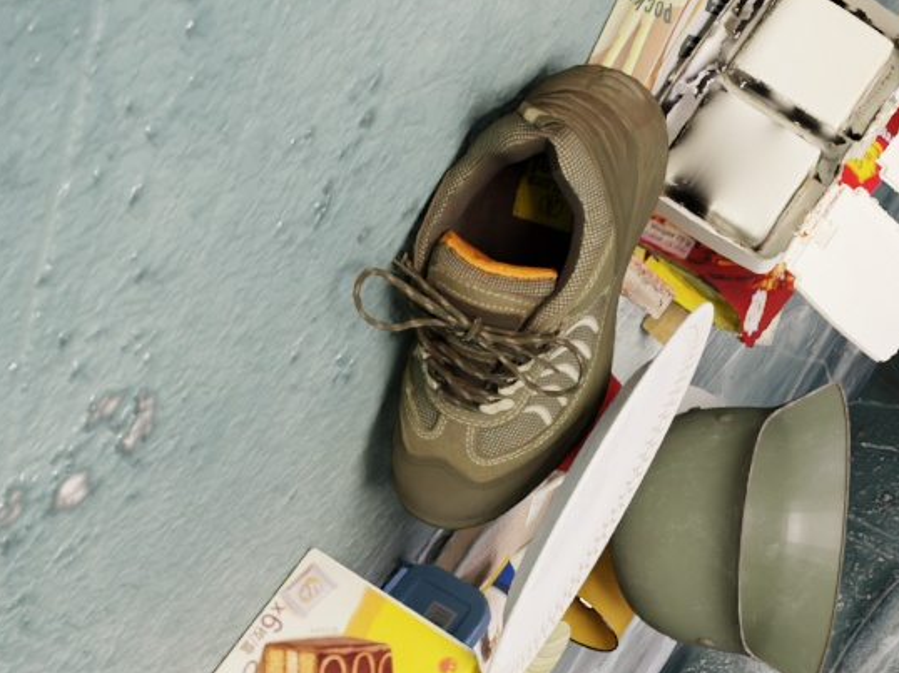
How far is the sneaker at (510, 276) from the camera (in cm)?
68.9
